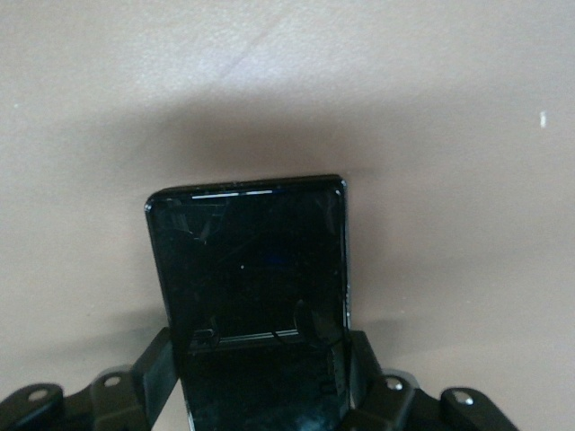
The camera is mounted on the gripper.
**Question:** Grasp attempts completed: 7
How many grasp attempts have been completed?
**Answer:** A total of 7 grasp attempts have been completed.

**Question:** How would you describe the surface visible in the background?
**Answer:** A plain, light beige surface

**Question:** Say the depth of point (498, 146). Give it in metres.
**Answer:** 0.128 m

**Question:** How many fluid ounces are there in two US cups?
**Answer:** There are 16 US fluid ounces in two US cups.

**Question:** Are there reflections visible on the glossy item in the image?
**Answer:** Yes, reflections are visible on the glossy item.

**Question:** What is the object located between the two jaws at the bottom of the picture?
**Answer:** A black phone

